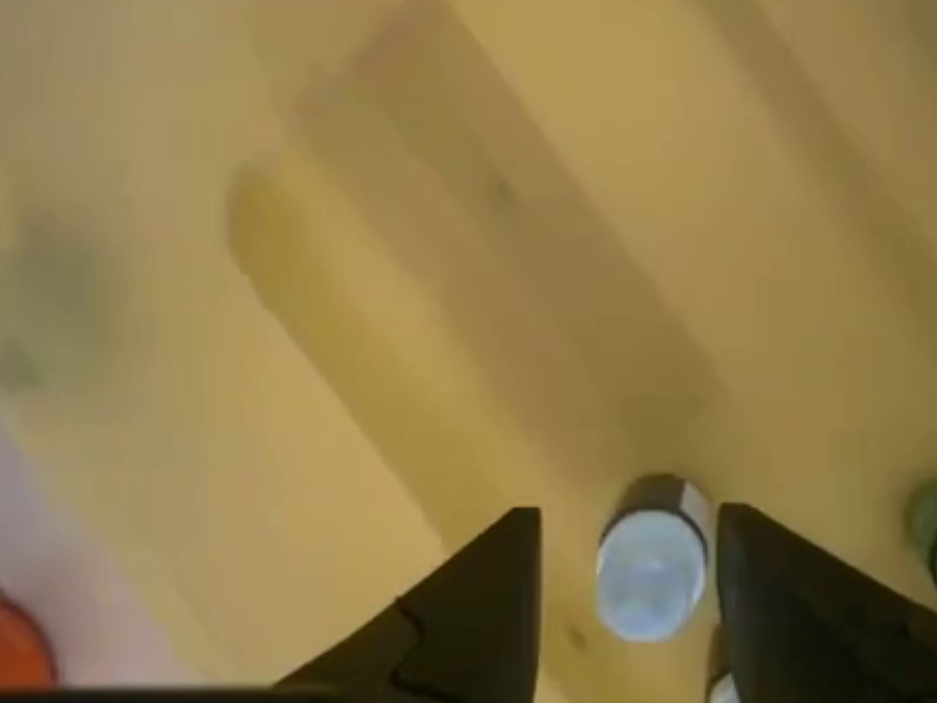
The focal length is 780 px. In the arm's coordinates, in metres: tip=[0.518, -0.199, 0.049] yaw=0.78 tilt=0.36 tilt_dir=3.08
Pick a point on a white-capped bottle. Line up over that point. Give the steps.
White-capped bottle: at (648, 568)
Spot straight below the gripper: (652, 519)
Offset right in the picture ≈ 0.001 m
Offset up in the picture ≈ -0.006 m
Picture right, in the arm's axes = (cos(yaw), sin(yaw)) = (cos(0.78), sin(0.78)) = (0.711, 0.703)
Picture up, in the arm's axes = (-sin(yaw), cos(yaw)) = (-0.703, 0.711)
Move = offset right · picture right + offset up · picture up = 0.001 · (0.711, 0.703) + (-0.006) · (-0.703, 0.711) = (0.005, -0.004) m
Goal = tip + move = (0.518, -0.199) + (0.005, -0.004) = (0.523, -0.203) m
Distance to move = √(0.005² + (-0.004)²) = 0.006 m
Lined up before moving (within 0.02 m)? 0.006 < 0.02, so yes
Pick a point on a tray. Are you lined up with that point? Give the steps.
Tray: at (390, 254)
Spot straight below the gripper: (652, 519)
Offset right in the picture ≈ -0.056 m
Offset up in the picture ≈ 0.046 m
Picture right, in the arm's axes = (cos(yaw), sin(yaw)) = (cos(0.78), sin(0.78)) = (0.711, 0.703)
Picture up, in the arm's axes = (-sin(yaw), cos(yaw)) = (-0.703, 0.711)
Move = offset right · picture right + offset up · picture up = -0.056 · (0.711, 0.703) + 0.046 · (-0.703, 0.711) = (-0.072, -0.007) m
Goal = tip + move = (0.518, -0.199) + (-0.072, -0.007) = (0.446, -0.206) m
Distance to move = √((-0.072)² + (-0.007)²) = 0.072 m
Lined up (within 0.02 m)? 0.072 ≥ 0.02, so no
